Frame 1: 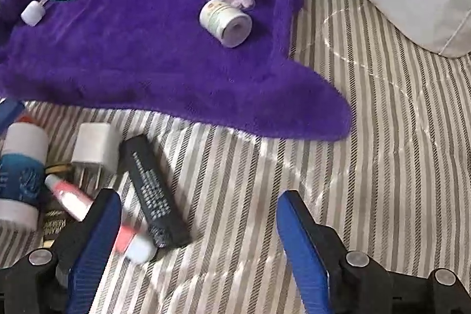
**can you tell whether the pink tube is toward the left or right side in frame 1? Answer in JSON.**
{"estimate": "left"}

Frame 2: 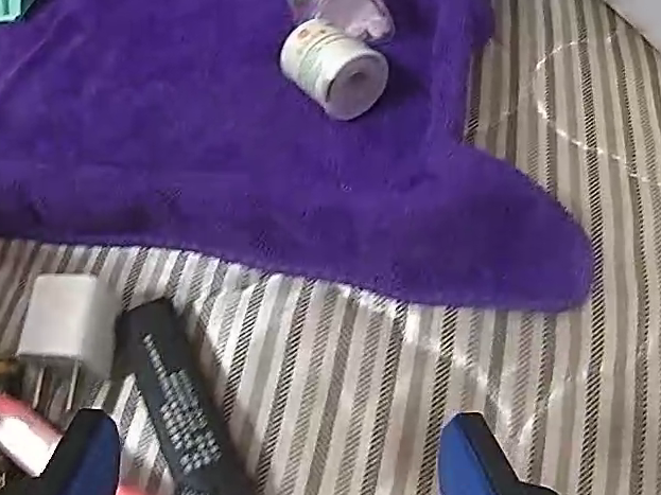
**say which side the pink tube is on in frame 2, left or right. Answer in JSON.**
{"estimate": "left"}

